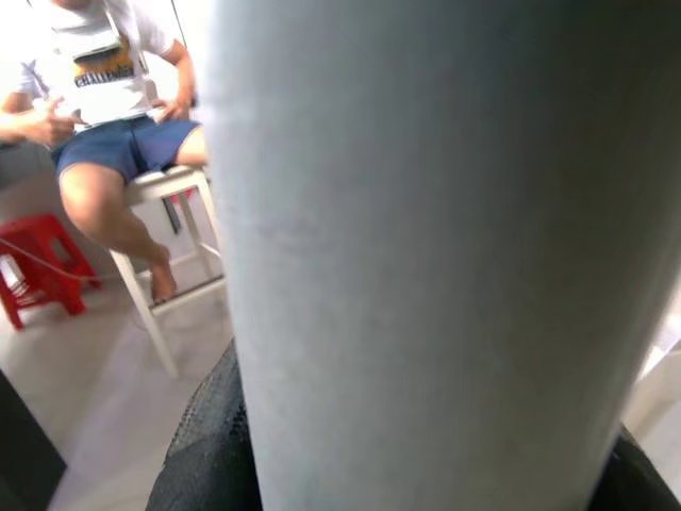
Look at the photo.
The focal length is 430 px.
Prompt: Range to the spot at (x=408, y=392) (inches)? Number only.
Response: 2.1

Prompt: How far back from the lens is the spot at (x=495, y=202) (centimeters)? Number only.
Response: 4.3

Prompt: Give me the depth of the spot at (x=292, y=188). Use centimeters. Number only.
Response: 4.7

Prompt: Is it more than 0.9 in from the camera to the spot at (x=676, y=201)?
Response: Yes

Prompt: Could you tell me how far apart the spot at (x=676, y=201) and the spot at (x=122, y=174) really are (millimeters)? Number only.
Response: 1202

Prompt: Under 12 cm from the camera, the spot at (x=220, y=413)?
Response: Yes

